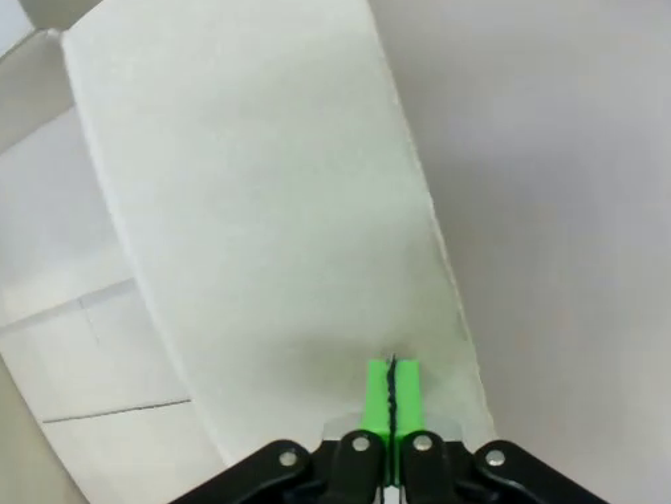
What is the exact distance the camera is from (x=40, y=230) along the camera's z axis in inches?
11.79

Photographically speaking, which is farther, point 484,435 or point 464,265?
point 464,265

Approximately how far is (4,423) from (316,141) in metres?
0.36

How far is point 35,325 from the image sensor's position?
32.1cm

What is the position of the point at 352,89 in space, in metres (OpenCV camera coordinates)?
(0.005, -0.052, 0.147)

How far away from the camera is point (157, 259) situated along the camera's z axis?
182 millimetres

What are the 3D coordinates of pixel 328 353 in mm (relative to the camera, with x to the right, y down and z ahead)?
(-3, 37, 173)

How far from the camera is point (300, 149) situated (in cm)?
15.6

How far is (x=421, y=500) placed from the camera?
85mm

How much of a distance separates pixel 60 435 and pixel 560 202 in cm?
43.1

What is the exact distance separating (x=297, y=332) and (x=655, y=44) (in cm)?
26.2

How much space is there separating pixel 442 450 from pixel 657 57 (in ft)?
0.86

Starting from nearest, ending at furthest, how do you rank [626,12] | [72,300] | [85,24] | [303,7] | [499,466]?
[499,466]
[303,7]
[85,24]
[626,12]
[72,300]

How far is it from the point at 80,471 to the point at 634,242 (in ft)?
1.57

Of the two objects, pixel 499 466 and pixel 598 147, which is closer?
pixel 499 466

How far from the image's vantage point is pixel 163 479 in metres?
0.34

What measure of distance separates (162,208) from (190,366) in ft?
0.22

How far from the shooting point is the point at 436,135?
254 millimetres

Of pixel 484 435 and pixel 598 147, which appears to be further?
pixel 598 147

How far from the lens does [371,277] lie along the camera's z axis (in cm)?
16.1

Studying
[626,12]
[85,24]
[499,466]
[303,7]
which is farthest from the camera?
[626,12]

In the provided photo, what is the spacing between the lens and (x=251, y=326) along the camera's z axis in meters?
0.18

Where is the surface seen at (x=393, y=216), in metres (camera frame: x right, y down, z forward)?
(0.019, -0.012, 0.154)
